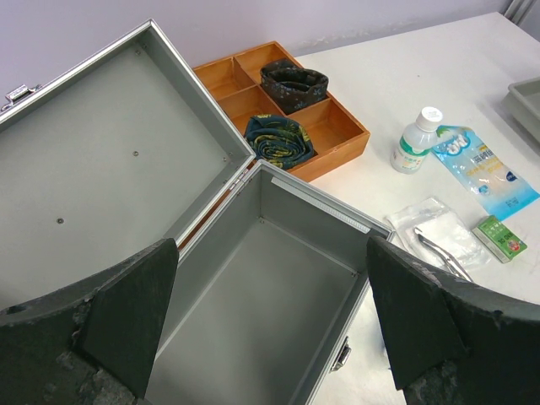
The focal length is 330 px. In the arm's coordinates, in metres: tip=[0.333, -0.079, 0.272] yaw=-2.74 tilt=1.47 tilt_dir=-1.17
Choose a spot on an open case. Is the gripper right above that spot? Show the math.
Open case: pixel (270, 330)
Going straight down, the gripper lands at: (269, 348)
Error right in the image ≈ 0.000 m
Error up in the image ≈ 0.018 m
Image right, in the arm's axes = (cos(yaw), sin(yaw)) = (cos(-2.74), sin(-2.74)) = (-0.920, -0.391)
Image up, in the arm's axes = (-sin(yaw), cos(yaw)) = (0.391, -0.920)
Move = error right × image right + error up × image up = 0.000 × (-0.920, -0.391) + 0.018 × (0.391, -0.920) = (0.007, -0.017) m
New position = tip + move = (0.333, -0.079) + (0.007, -0.017) = (0.340, -0.096) m
Distance to move = √(0.007² + (-0.017)²) = 0.018 m
Lined up (within 0.02 m)? 0.018 < 0.02, so yes
